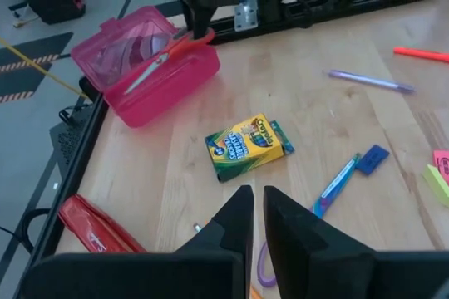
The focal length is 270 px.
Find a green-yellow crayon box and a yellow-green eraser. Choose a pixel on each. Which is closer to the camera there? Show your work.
Green-yellow crayon box: at (251, 144), depth ≈ 37.7 cm
Yellow-green eraser: at (446, 198), depth ≈ 29.0 cm
Compare the depths: 29.0 < 37.7
Closer to the camera: yellow-green eraser
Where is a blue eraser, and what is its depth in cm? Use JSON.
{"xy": [377, 154], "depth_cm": 34.6}
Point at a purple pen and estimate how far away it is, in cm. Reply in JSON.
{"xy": [401, 87], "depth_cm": 40.4}
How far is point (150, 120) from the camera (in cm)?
47.4
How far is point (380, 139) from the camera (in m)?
0.363
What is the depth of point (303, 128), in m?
0.404
